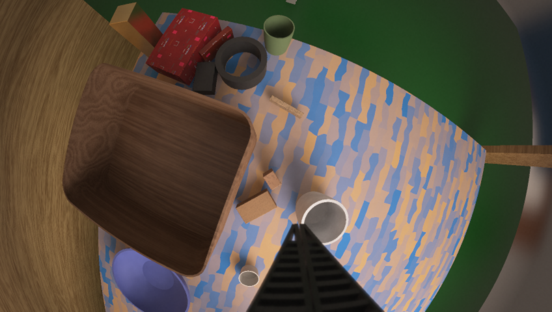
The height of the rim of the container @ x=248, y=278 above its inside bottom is 2.6 cm.
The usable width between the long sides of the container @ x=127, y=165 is 25.1 cm.
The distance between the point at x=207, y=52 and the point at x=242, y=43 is 7.1 cm.
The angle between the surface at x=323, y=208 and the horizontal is 0°.
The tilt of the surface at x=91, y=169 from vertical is 0°.
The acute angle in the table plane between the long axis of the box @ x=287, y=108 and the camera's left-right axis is 30°.
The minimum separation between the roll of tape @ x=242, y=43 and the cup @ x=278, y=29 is 1.1 cm.
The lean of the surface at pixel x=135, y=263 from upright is 57°.
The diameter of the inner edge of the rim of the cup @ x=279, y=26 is 5.3 cm.
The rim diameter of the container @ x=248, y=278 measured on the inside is 4.1 cm.
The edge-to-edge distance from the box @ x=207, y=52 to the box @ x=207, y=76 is 0.5 cm.
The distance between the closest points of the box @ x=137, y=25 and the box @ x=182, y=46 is 0.4 cm.
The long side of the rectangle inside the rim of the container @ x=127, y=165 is 31.0 cm.
